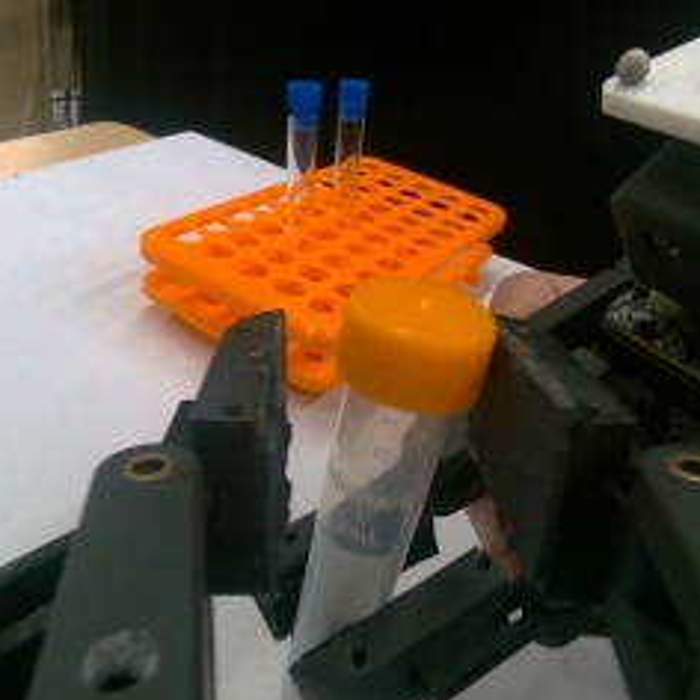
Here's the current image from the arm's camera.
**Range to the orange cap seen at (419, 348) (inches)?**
Around 3.2 inches

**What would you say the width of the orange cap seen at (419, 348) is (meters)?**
Around 0.020 meters

